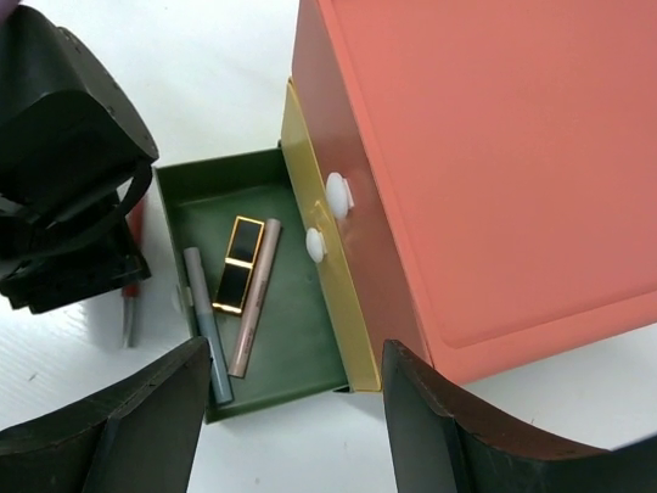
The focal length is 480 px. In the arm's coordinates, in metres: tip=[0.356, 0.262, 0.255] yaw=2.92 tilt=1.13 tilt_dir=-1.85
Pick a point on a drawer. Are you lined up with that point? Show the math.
Drawer: at (308, 347)
Going straight down, the gripper lands at: (269, 388)
Error right in the image ≈ 0.029 m
Error up in the image ≈ 0.033 m
Image right, in the arm's axes = (cos(yaw), sin(yaw)) = (cos(2.92), sin(2.92)) = (-0.976, 0.220)
Image up, in the arm's axes = (-sin(yaw), cos(yaw)) = (-0.220, -0.976)
Move = error right * image right + error up * image up = 0.029 * (-0.976, 0.220) + 0.033 * (-0.220, -0.976) = (-0.036, -0.026) m
New position = tip + move = (0.356, 0.262) + (-0.036, -0.026) = (0.320, 0.236) m
Length of the move = sqrt((-0.036)^2 + (-0.026)^2) = 0.044 m
Lined up (within 0.02 m)? 0.044 >= 0.02, so no
